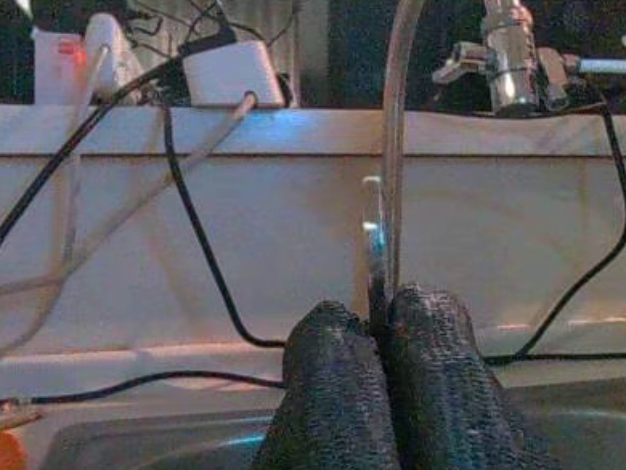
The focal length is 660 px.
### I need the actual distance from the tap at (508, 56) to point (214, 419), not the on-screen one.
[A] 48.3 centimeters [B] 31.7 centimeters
B

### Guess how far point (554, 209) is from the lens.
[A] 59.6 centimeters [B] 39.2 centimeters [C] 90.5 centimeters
A

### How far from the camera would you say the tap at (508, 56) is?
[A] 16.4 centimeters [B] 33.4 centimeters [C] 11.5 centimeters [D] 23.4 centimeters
B

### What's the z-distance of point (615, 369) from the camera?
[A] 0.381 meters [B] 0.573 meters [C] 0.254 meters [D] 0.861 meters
B

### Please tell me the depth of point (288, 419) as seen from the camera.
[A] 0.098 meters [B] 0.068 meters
B

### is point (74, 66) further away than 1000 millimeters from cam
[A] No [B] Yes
A

